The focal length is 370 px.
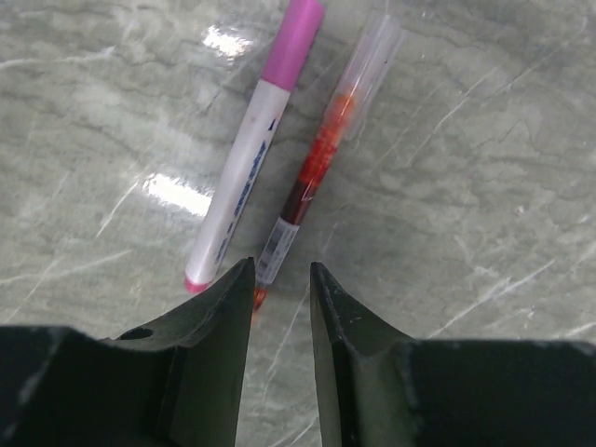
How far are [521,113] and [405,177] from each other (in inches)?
2.08

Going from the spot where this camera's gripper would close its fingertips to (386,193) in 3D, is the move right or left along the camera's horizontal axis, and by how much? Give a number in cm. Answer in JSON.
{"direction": "right", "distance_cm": 4.5}

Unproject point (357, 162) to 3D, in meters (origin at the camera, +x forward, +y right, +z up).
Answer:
(0.152, 0.025, 0.026)

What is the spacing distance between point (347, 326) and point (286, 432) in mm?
157

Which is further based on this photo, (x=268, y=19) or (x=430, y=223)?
(x=430, y=223)

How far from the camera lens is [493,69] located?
141 millimetres

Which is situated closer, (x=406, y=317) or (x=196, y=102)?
(x=196, y=102)

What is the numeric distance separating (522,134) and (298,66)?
0.098m

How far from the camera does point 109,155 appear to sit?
14.5 cm

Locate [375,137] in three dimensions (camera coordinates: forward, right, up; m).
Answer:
(0.149, 0.032, 0.036)

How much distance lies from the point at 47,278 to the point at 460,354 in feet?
0.600

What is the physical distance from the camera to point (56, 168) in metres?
0.146

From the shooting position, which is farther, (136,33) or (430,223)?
(430,223)

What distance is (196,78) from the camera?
13.7 centimetres

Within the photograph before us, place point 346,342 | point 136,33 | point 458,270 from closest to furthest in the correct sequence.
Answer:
1. point 346,342
2. point 136,33
3. point 458,270

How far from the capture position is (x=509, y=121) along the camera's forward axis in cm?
14.9

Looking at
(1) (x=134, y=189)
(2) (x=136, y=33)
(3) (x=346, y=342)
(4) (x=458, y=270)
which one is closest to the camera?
(3) (x=346, y=342)

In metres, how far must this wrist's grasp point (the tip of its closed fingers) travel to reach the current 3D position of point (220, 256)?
0.028

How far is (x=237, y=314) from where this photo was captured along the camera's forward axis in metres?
0.104

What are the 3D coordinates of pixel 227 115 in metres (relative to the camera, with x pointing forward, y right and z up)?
(0.142, -0.027, 0.043)

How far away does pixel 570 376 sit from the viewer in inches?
1.23

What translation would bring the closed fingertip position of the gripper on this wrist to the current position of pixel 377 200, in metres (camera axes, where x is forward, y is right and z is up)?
(0.009, 0.041, 0.029)

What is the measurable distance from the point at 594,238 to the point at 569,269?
0.018 meters

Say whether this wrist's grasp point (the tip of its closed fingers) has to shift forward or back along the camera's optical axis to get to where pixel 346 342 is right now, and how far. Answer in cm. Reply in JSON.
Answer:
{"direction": "back", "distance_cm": 7.8}

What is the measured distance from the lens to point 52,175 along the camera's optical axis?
14.6cm

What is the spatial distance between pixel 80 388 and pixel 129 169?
12.6cm

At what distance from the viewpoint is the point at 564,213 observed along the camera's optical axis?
0.544 feet
